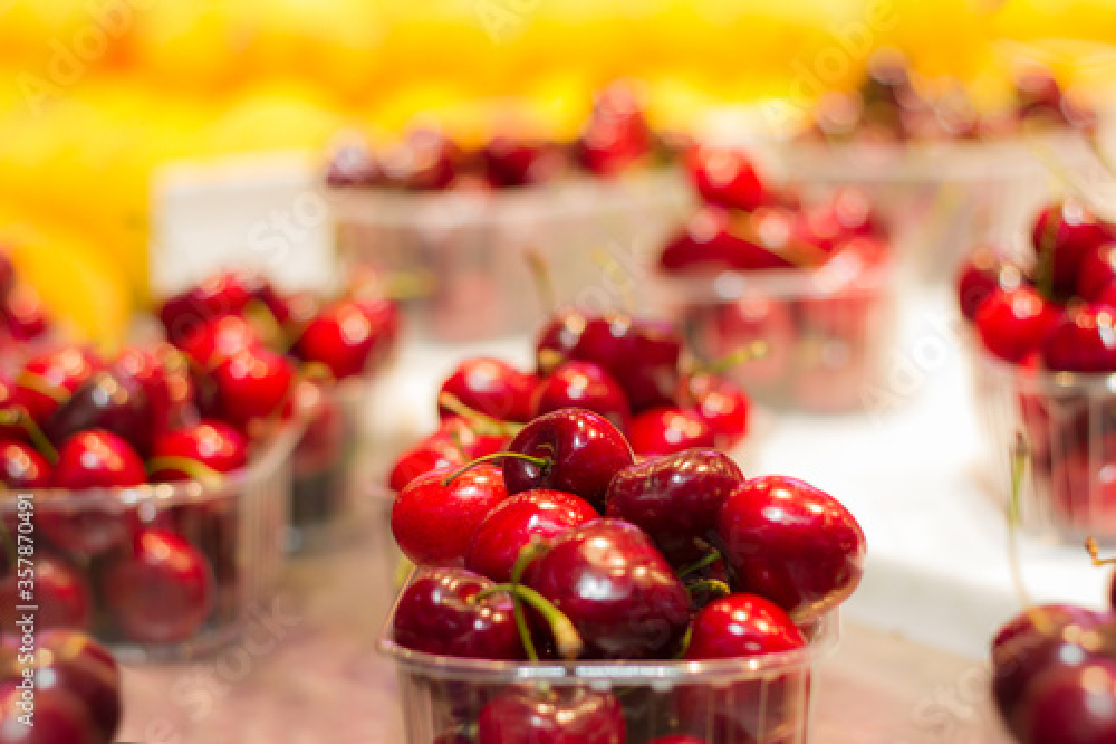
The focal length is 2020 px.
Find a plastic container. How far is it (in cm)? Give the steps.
Location: (498, 244)
Edge pixels: (342, 262), (681, 222)
Size in the image = √((681 - 342)² + (262 - 222)²) = 341 px
Physical size ≈ 12.9 cm
Depth = focal length × physical size / size in the image = 2020 × 12.9 / 341 = 76.4 cm
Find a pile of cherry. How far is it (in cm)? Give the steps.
Location: (590, 383)
Edge pixels: (398, 459), (733, 383)
Size in the image = √((733 - 398)² + (459 - 383)²) = 344 px
Physical size ≈ 8.1 cm
Depth = focal length × physical size / size in the image = 2020 × 8.1 / 344 = 47.6 cm
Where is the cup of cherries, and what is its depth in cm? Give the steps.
Location: (612, 595)
Edge pixels: (398, 599), (858, 582)
Size in the image = √((858 - 398)² + (599 - 582)²) = 460 px
Physical size ≈ 8.1 cm
Depth = focal length × physical size / size in the image = 2020 × 8.1 / 460 = 35.6 cm
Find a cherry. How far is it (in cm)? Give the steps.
Location: (614, 590)
Edge pixels: (552, 539), (679, 642)
Size in the image = √((679 - 552)² + (642 - 539)²) = 164 px
Physical size ≈ 2.8 cm
Depth = focal length × physical size / size in the image = 2020 × 2.8 / 164 = 34.5 cm
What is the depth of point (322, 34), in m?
0.97
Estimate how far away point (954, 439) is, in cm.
63.0
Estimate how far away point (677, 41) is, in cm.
104.7
